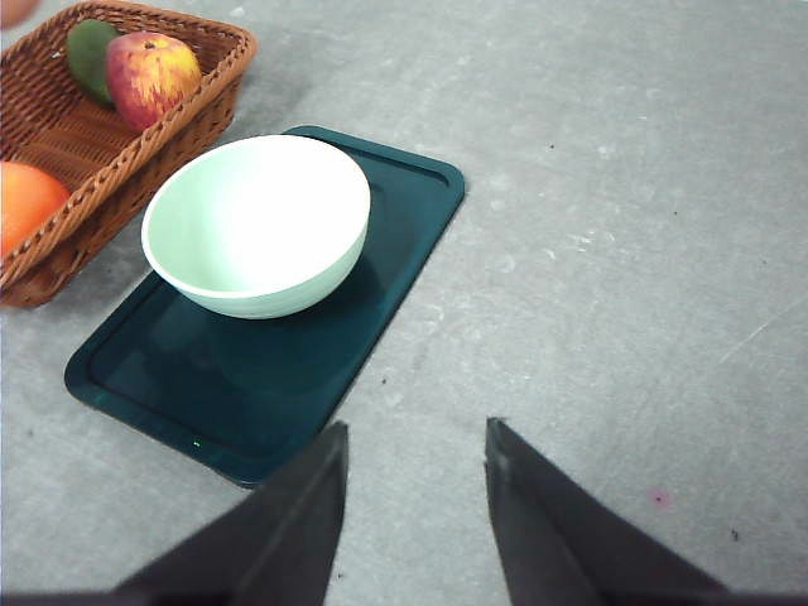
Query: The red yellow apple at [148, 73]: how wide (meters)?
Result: 0.068 metres
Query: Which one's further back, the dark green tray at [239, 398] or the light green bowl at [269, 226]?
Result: The light green bowl
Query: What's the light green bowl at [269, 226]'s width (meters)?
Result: 0.129 metres
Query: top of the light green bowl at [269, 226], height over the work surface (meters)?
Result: 0.066 metres
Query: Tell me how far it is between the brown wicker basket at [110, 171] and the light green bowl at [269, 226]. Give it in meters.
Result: 0.103 metres
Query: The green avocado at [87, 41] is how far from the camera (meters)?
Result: 0.455 metres
